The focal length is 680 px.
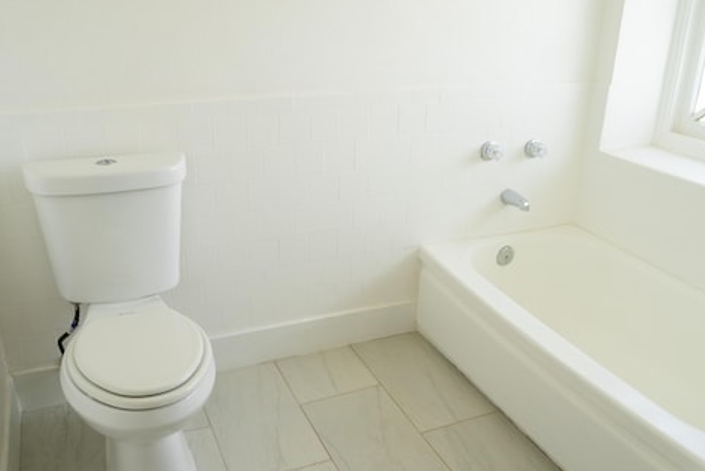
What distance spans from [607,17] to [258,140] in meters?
1.42

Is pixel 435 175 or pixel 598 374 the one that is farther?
pixel 435 175

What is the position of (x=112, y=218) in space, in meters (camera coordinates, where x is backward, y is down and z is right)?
(-1.97, -0.05, -0.69)

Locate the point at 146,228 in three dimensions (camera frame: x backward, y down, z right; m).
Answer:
(-2.03, -0.02, -0.61)

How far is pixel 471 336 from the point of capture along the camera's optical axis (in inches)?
93.4

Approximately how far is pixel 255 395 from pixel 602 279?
55.6 inches

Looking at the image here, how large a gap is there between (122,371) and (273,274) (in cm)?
88

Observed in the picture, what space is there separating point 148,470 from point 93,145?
0.98 metres

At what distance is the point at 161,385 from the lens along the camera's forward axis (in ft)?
5.38

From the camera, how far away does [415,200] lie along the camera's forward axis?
2603mm

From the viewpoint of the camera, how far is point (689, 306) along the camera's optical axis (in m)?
2.31

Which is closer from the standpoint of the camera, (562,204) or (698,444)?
(698,444)

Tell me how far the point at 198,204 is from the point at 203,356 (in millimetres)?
677

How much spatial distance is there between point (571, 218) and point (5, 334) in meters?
2.22

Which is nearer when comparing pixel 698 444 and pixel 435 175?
pixel 698 444

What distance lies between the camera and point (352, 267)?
262 cm

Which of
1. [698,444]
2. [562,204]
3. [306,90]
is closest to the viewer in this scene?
[698,444]

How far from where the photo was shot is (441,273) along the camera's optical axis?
2.55 metres

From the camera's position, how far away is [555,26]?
2575 millimetres

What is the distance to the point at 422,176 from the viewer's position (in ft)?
8.46

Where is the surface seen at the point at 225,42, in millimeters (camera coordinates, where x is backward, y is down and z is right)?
(-2161, -603, -396)

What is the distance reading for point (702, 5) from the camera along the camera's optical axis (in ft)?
8.27

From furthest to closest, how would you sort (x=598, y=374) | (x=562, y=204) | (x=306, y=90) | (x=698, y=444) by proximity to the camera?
(x=562, y=204)
(x=306, y=90)
(x=598, y=374)
(x=698, y=444)
